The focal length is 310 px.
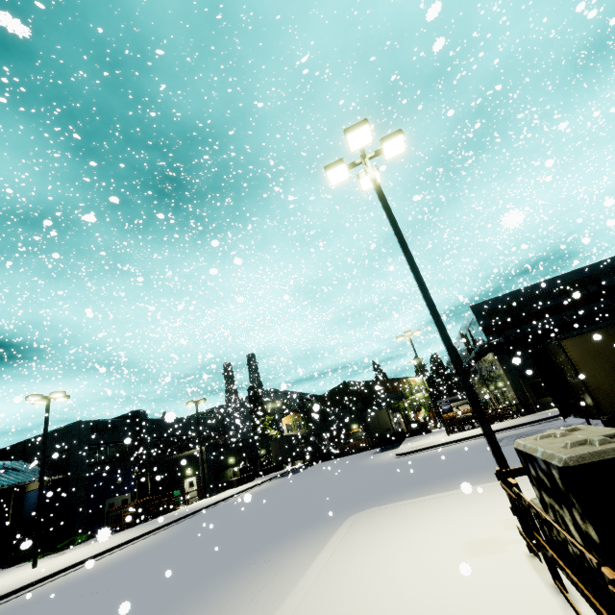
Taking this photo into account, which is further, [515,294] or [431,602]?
[515,294]

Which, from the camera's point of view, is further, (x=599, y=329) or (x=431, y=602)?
(x=599, y=329)

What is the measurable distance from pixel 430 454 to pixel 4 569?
31.3 metres

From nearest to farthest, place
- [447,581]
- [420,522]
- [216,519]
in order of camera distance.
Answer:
[447,581] → [420,522] → [216,519]

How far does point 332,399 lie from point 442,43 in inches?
1988

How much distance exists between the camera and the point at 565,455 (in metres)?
2.98

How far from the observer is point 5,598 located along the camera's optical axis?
42.7ft

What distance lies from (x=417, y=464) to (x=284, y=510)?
8416mm

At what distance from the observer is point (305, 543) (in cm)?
974

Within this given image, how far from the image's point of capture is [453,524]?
23.8ft

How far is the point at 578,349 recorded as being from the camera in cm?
1039

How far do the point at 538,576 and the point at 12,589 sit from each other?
20.2m

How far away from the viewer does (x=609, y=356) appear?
1004cm

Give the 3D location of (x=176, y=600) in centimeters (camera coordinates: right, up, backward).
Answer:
(-343, -765, -804)

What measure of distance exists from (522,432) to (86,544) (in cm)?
3193

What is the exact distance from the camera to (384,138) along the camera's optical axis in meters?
8.89

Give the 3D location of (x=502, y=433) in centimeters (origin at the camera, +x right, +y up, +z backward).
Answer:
(1378, -895, -2178)

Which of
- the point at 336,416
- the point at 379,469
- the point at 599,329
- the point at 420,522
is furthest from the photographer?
the point at 336,416

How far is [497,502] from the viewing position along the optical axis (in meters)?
7.88

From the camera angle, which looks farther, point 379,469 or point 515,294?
point 515,294

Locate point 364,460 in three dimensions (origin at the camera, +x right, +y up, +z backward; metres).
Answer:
(5.37, -14.39, -28.88)

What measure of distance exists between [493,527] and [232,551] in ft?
30.0

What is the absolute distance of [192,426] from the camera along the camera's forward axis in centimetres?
4419
